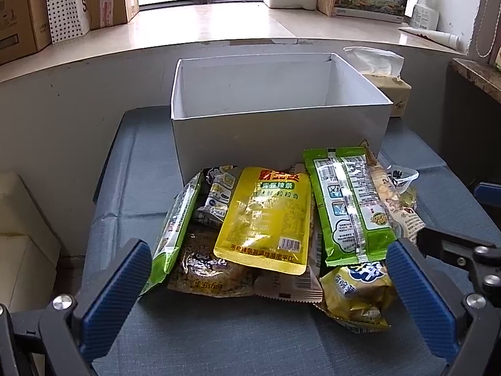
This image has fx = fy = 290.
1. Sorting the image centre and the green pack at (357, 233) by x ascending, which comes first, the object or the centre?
the centre
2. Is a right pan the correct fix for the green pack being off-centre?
yes
